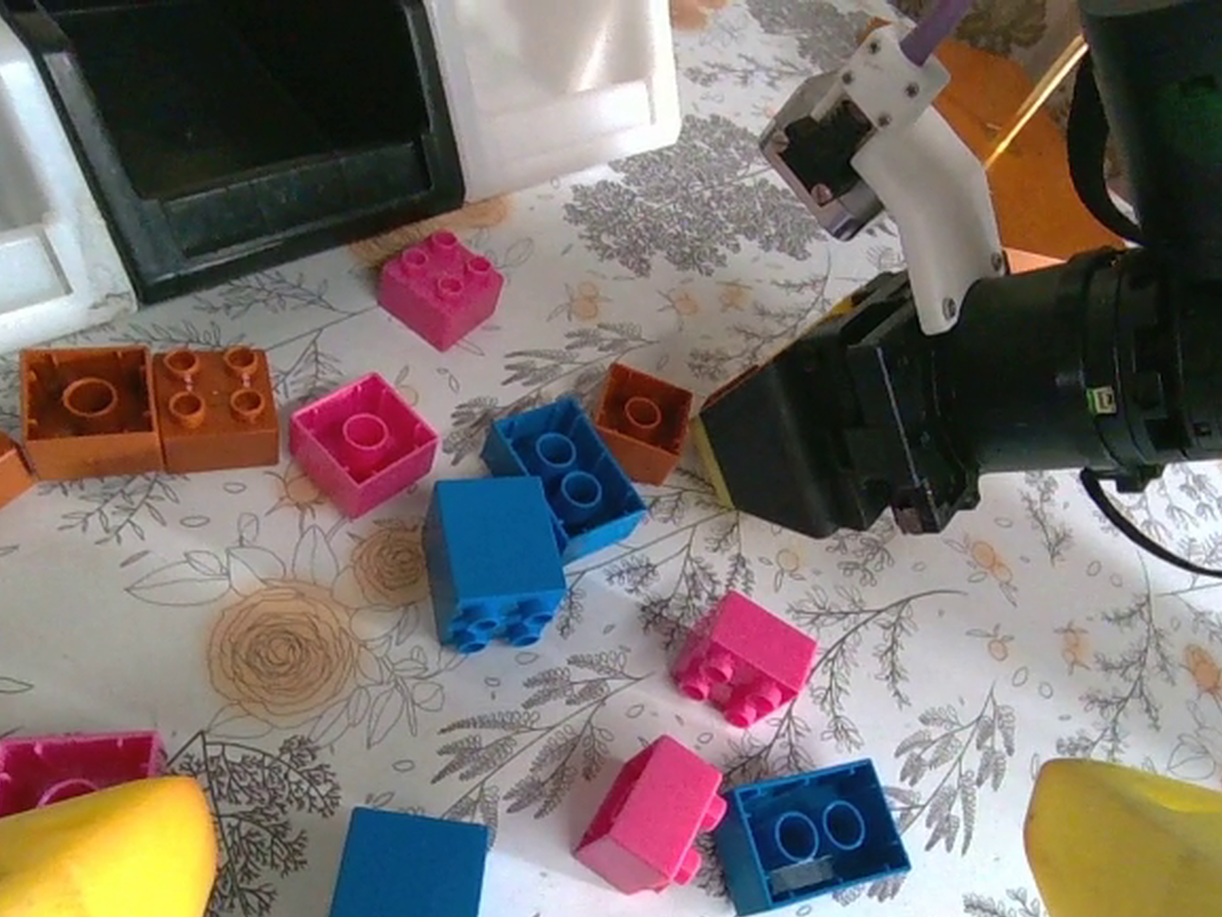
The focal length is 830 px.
Query: Tell me how long the blue brick at pixel [799, 837] is, end to end. Use a full sentence.
Result: Along its longest axis, the blue brick at pixel [799, 837] measures 5.1 cm.
Query: For the log: distance between the pink brick at pixel [663, 803] and the blue brick at pixel [799, 837]? Use a full sentence.
Result: Between the pink brick at pixel [663, 803] and the blue brick at pixel [799, 837], the distance is 4.8 cm.
Query: What is the depth value of the blue brick at pixel [799, 837]? Use a full sentence.
Result: The blue brick at pixel [799, 837] is at a depth of 22.8 cm.
